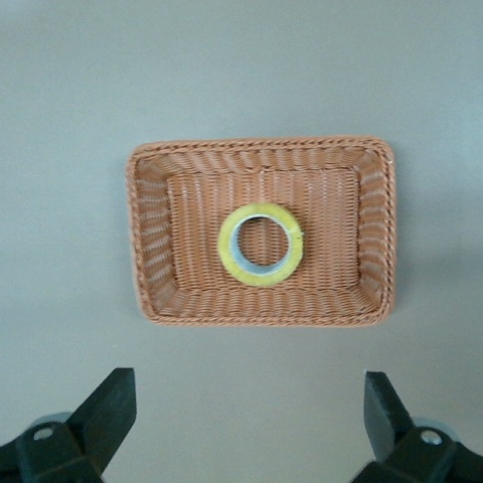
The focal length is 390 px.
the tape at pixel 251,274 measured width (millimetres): 113
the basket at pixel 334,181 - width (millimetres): 243
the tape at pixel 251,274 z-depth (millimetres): 533
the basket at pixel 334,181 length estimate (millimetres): 345
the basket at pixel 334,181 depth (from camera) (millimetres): 547
